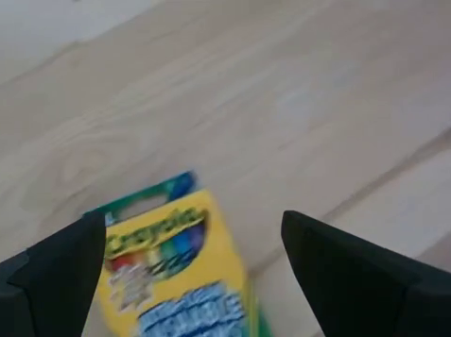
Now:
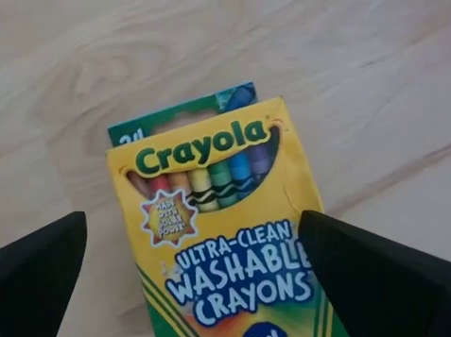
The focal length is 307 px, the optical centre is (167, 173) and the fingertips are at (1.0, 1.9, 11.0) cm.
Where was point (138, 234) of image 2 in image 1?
[108, 304]
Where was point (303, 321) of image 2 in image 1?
out of view
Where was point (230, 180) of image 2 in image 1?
[175, 254]
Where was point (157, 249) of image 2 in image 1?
[123, 314]
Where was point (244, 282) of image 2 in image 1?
[191, 334]
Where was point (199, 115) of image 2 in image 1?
[153, 198]
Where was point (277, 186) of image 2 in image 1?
[209, 255]
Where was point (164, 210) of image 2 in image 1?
[126, 282]
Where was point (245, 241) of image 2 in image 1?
[189, 301]
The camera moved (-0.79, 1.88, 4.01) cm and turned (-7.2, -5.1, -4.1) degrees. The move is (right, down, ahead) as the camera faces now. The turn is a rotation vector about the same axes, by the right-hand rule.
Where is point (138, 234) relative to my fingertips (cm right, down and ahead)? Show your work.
Match in image 1: (108, 304)
Lens distortion: small
Without the rotation = (108, 304) rotated by (7.2, 5.1, 4.1) degrees = (131, 256)
Parallax in y = 256 - 234 = 22 px
Pixels from centre = 256 - 173 = 83 px
Depth = (focal length × move down - pixels from centre × move ahead) / parallax = (307 × 1.88 - 83 × 4.01) / 22 = (577.16 - 332.83) / 22 = 244.33 / 22 = 11.1 cm
Right of the camera = (x - centre x) × depth / focal length = (138 - 167) × 11.1 / 307 = -1.0 cm
Down from the camera = (y - centre y) × depth / focal length = (234 - 173) × 11.1 / 307 = 2.2 cm
Offset = (right, down, depth) - fingertips = (-1.0, 2.2, 11.1) - (1.0, 1.9, 11.0) = (-2.0, 0.3, 0.1) cm
If I closed now, would that point be between the fingertips? maybe
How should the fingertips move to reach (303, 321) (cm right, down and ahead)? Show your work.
Match in image 1: out of view, so can't triangulate
Depth ≈ 10.1 cm
Right of the camera = (x - centre x) × depth / focal length = (303 - 167) × 10.1 / 307 = 4.5 cm
Down from the camera = (y - centre y) × depth / focal length = (321 - 173) × 10.1 / 307 = 4.9 cm
Offset = (right, down, depth) - fingertips = (4.5, 4.9, 10.1) - (1.0, 1.9, 11.0) = (3.5, 3.0, -0.9) cm
If I closed now, would that point be between the fingertips? no
